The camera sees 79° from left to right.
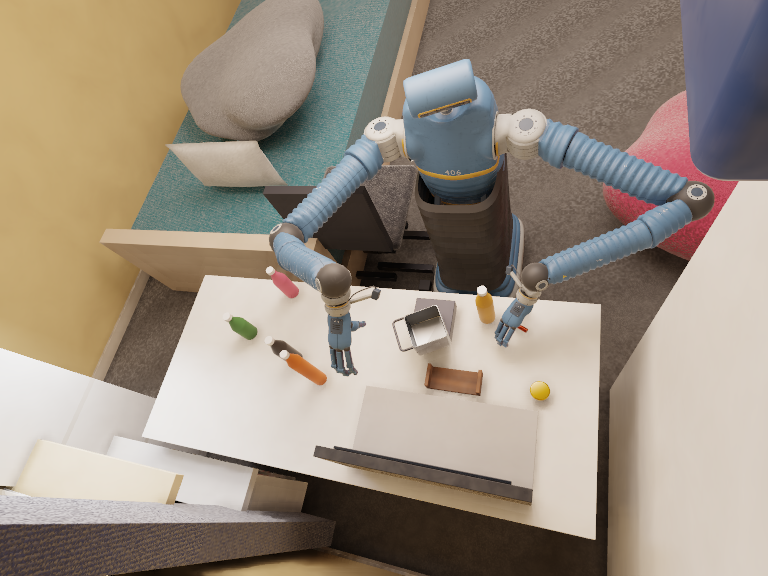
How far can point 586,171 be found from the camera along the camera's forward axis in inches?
56.41

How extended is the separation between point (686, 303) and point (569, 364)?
18.70 inches

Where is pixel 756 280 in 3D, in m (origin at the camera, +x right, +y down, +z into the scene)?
(0.573, -0.012, 0.715)

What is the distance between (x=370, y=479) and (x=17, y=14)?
9.214 ft

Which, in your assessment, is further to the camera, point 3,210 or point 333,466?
point 3,210

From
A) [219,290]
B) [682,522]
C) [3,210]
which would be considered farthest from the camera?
[3,210]

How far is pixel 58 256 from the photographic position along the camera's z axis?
2.615 meters

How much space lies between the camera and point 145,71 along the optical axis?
307.4 cm

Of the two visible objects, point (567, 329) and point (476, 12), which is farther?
point (476, 12)

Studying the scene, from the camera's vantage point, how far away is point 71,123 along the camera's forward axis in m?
2.631

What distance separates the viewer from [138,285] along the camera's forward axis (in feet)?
10.245

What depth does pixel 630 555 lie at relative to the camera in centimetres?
144.1

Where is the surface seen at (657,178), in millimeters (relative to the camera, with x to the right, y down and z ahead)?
(782, -313, 1329)

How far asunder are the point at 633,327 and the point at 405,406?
1303 millimetres

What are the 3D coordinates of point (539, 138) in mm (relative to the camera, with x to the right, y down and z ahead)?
(490, -471, 1465)

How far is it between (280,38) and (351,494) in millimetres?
2388

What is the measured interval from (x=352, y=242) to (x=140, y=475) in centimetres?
120.7

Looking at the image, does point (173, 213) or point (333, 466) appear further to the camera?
point (173, 213)

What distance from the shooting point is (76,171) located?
267.8 centimetres

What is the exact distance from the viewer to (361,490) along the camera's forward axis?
2215 mm

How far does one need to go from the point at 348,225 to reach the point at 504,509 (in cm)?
121.9

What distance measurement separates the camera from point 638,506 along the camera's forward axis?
138.3cm

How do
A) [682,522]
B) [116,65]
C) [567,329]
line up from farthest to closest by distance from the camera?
[116,65]
[567,329]
[682,522]
